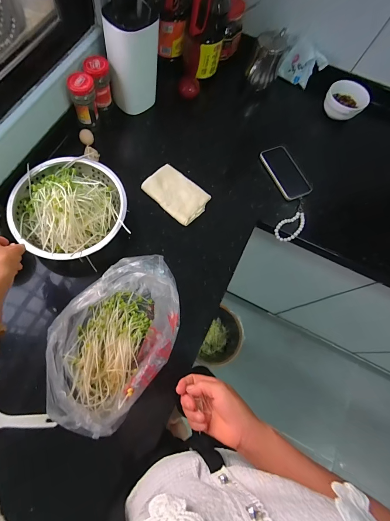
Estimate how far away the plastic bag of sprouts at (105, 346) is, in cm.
52.4
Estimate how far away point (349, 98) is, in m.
0.79
